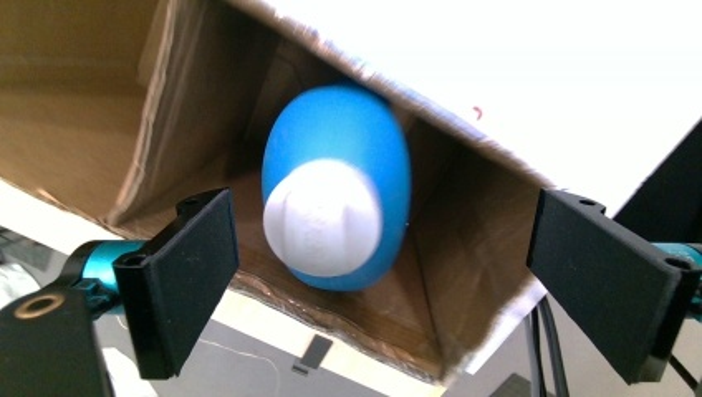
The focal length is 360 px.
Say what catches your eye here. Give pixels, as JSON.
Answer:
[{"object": "blue bottle", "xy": [335, 187]}]

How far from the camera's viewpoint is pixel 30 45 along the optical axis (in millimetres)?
186

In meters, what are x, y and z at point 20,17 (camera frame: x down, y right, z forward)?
(-0.090, -0.164, 0.178)

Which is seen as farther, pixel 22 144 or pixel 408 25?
pixel 408 25

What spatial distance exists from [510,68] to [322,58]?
0.14m

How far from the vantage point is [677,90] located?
259 mm

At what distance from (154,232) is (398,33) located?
207mm

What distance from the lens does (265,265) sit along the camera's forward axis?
159mm

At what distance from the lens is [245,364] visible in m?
1.26

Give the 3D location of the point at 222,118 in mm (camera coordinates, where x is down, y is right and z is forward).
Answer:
(-45, -72, 202)

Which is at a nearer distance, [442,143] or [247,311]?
[442,143]

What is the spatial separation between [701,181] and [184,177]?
18.44 inches

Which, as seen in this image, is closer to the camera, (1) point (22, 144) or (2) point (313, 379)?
(1) point (22, 144)

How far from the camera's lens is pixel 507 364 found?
1171mm

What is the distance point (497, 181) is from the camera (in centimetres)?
19.8

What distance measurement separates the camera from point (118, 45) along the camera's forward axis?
0.799 feet

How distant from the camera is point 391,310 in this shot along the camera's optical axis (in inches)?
7.19

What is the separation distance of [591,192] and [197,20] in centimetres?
30.4
